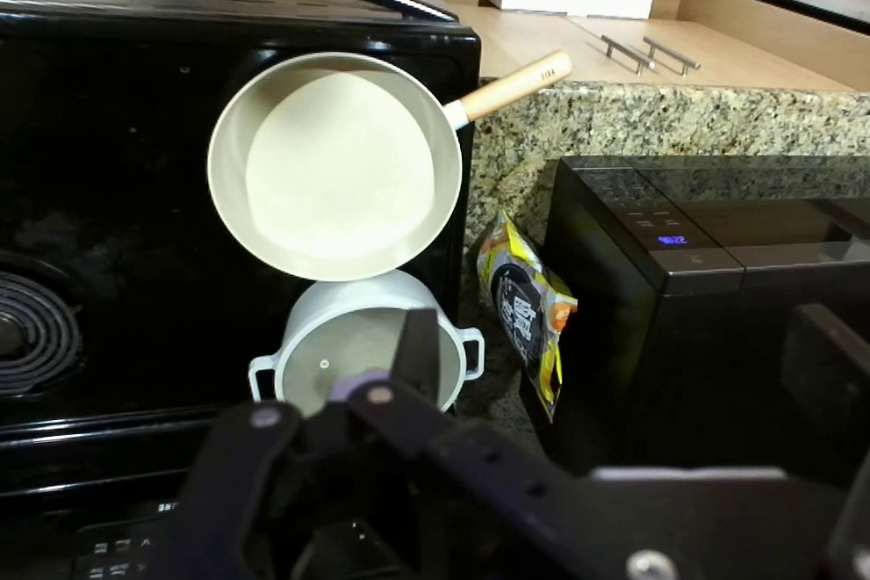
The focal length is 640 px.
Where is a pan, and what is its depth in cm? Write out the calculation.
Position in the image: (335, 163)
Opposite edges: (388, 63), (389, 269)
Apparent size = √((389 − 388)² + (269 − 63)²) = 206 px
Actual size ≈ 26.2 cm
Depth = focal length × actual size / apparent size = 640 × 26.2 / 206 = 81.4 cm
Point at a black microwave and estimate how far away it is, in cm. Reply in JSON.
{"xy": [719, 322], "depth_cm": 74.1}
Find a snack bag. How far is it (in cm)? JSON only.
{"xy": [524, 313], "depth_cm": 86.3}
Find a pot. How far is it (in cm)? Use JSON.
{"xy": [352, 341], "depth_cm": 85.4}
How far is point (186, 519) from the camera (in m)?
0.09
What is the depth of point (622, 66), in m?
1.19
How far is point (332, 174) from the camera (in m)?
0.84
